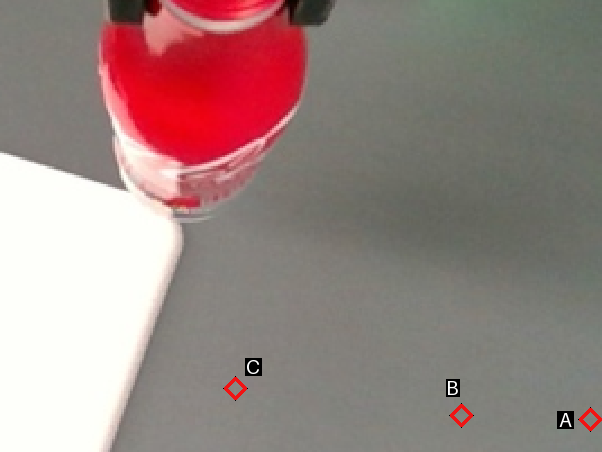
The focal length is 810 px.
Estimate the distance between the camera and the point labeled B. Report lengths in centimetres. 61.0 centimeters
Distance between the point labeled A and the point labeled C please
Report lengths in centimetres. 26.0 centimeters
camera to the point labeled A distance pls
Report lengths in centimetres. 62.0 centimeters
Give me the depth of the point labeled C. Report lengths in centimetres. 59.6 centimeters
